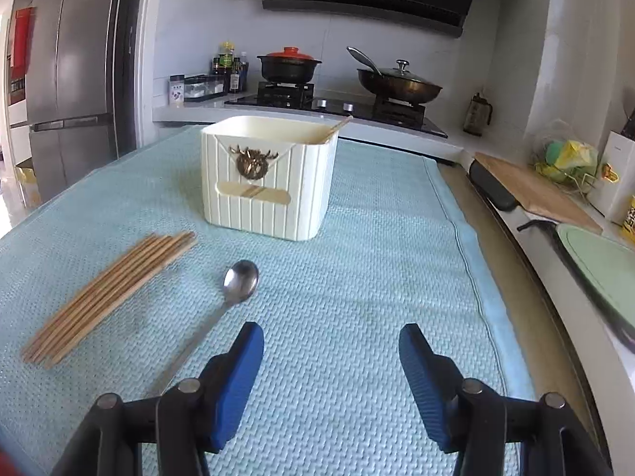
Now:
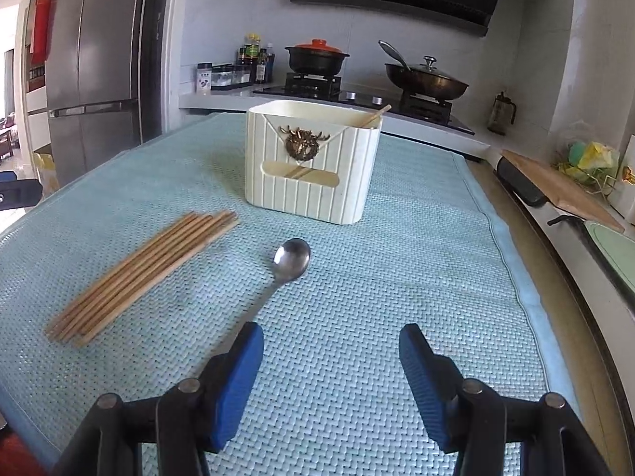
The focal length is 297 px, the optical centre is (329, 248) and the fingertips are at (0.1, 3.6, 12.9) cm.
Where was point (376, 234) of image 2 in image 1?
[332, 249]
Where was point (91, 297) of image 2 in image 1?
[60, 320]
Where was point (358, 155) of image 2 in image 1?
[307, 172]
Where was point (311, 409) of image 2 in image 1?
[253, 430]
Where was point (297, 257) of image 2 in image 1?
[245, 279]
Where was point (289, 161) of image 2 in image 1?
[241, 181]
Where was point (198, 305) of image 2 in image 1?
[153, 327]
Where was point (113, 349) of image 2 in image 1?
[78, 371]
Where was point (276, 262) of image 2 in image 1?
[226, 284]
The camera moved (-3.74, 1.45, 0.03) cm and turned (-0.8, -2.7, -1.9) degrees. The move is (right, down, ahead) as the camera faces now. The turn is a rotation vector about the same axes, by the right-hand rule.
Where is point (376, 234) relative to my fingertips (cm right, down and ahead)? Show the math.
Same point in image 1: (332, 249)
Lens distortion: small
Without the rotation = (332, 249) rotated by (0.8, 2.7, 1.9) degrees = (346, 245)
Parallax in x = 346 - 376 = -30 px
Pixels from centre = 346 - 329 = 17 px
Depth = (focal length · move right - pixels from centre · move ahead) / parallax = (297 · (-3.74) - 17 · 0.03) / (-30) = (-1110.78 - 0.51) / (-30) = -1111.29 / (-30) = 37.0 cm
Right of the camera = (x - centre x) · depth / focal length = (376 - 329) · 37.0 / 297 = 5.9 cm
Down from the camera = (y - centre y) · depth / focal length = (234 - 248) · 37.0 / 297 = -1.7 cm
From the fingertips = (right, down, depth) - fingertips = (5.9, -1.7, 37.0) - (0.1, 3.6, 12.9) = (5.8, -5.3, 24.1) cm
Between the fingers? no
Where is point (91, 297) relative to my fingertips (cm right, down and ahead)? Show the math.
Same point in image 1: (60, 320)
Lens distortion: too large to triangulate
Estimated depth ≈ 20.7 cm
Right of the camera ≈ -22.1 cm
Down from the camera ≈ 4.5 cm
From the fingertips = (right, down, depth) - fingertips = (-22.1, 4.5, 20.7) - (0.1, 3.6, 12.9) = (-22.2, 0.9, 7.8) cm
Between the fingers? no
